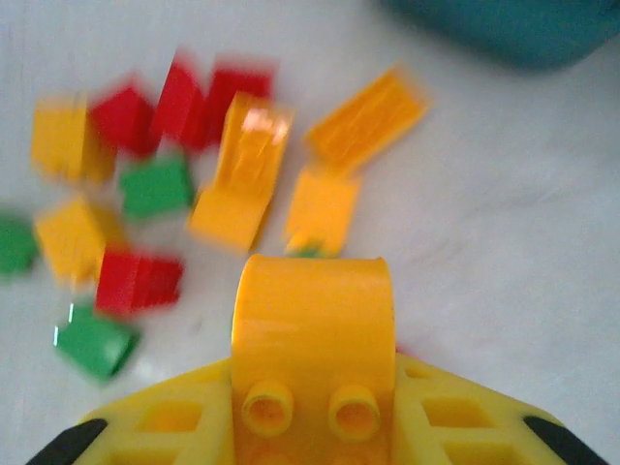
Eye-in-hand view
Question: Along the viewing direction, how far away is the surface at [578, 356]?
Answer: Maybe 20.3 centimeters.

Question: Find the distance between the surface at [487, 223] and the camera.
Answer: That's 21.5 centimeters.

Question: Any idea how far the surface at [487, 223] is from the surface at [63, 153]?
Answer: Somewhere around 24.2 centimeters.

Question: Report the depth value at the surface at [237, 172].
Answer: I'd estimate 20.8 centimeters.

Question: What's the camera's distance to the surface at [179, 362]?
Answer: Close to 22.4 centimeters.

